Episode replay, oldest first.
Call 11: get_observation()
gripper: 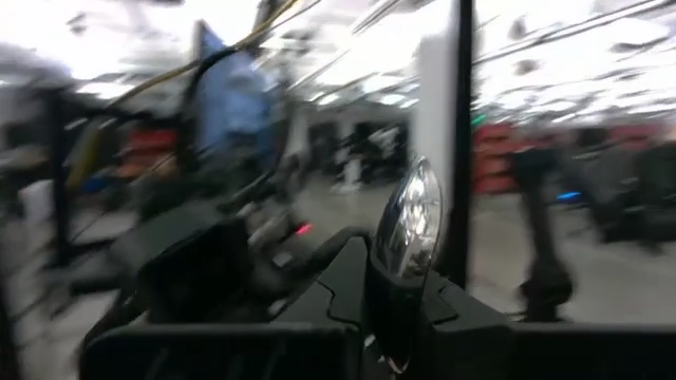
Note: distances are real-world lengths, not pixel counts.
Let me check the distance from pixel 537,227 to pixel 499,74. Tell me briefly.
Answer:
Pixel 537,227 and pixel 499,74 are 15 ft apart.
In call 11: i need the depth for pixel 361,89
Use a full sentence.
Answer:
Seen from the camera, pixel 361,89 lies at a depth of 17 ft.
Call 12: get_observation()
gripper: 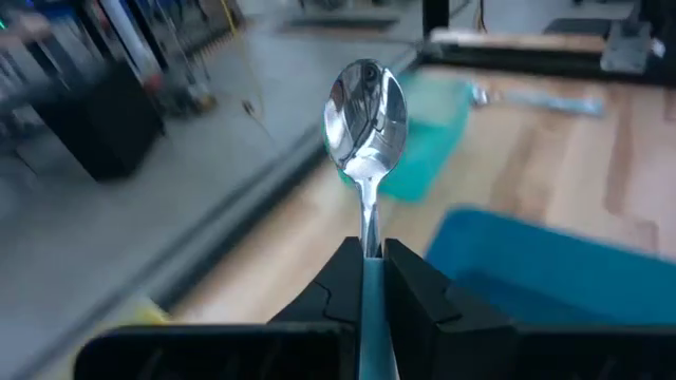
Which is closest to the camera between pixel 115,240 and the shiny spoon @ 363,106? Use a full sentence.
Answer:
Of the two, pixel 115,240 and the shiny spoon @ 363,106, the one nearest the camera is the shiny spoon @ 363,106.
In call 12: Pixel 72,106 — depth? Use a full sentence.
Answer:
By my estimate, pixel 72,106 is 6 ft from the camera.
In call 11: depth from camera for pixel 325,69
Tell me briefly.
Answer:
Pixel 325,69 is at a depth of 17 ft.
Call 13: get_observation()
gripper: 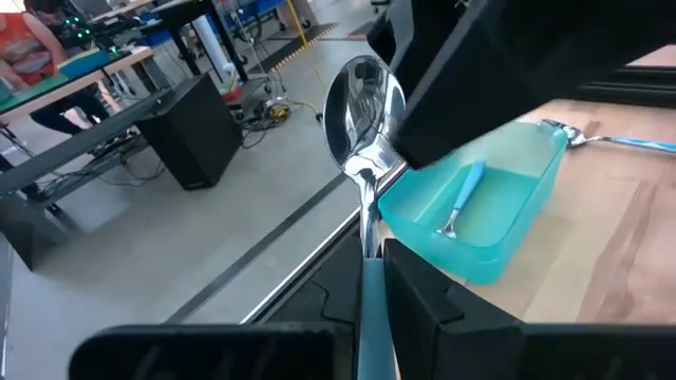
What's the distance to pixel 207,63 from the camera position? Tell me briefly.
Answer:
From the lens, pixel 207,63 is about 11 ft away.
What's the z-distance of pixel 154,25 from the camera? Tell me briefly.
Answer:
Pixel 154,25 has a depth from the camera of 9 ft.
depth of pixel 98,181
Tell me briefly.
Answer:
In camera coordinates, pixel 98,181 has a depth of 10 ft.
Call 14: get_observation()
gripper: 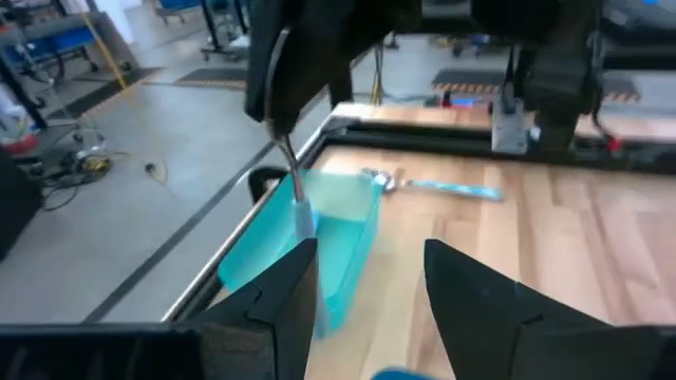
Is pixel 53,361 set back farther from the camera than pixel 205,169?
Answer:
no
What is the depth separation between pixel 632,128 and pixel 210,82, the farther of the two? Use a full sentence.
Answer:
The camera's distance to pixel 210,82 is greater than its distance to pixel 632,128 by 10 ft.
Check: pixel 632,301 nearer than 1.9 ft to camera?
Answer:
yes
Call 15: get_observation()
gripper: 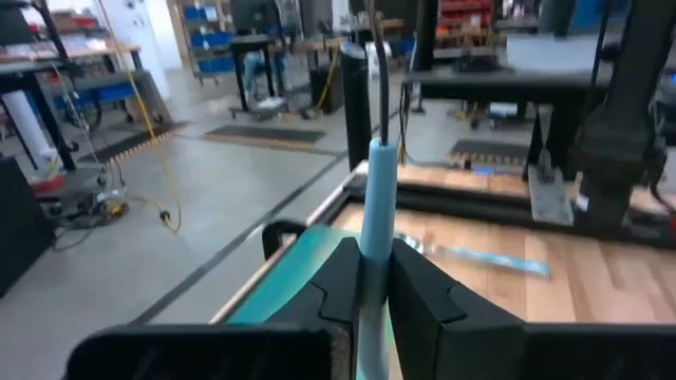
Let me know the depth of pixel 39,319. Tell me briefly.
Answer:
Looking through the camera, pixel 39,319 is about 5 ft away.
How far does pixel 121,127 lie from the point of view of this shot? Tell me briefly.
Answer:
Pixel 121,127 is at a depth of 14 ft.
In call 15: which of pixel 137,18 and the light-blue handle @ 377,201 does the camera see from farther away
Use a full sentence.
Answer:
Of pixel 137,18 and the light-blue handle @ 377,201, the one farther from the camera is pixel 137,18.
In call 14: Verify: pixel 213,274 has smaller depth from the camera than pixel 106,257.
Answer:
yes
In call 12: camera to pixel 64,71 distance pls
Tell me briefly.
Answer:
Pixel 64,71 has a depth from the camera of 7 ft.
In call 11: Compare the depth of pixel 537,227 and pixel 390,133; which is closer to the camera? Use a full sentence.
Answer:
Comparing pixel 537,227 with pixel 390,133, the nearer to the camera is pixel 537,227.
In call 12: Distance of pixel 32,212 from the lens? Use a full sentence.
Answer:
From where the picture was taken, pixel 32,212 is about 7 ft away.
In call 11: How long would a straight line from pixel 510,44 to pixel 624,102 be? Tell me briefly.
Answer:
The Euclidean distance from pixel 510,44 to pixel 624,102 measures 5 ft.
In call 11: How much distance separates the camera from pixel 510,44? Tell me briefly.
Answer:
The distance from the camera to pixel 510,44 is 15 ft.
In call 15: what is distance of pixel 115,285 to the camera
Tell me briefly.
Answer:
The distance between the lens and pixel 115,285 is 6 ft.
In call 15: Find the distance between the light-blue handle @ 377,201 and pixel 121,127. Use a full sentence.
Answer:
Between the light-blue handle @ 377,201 and pixel 121,127, the distance is 17 ft.
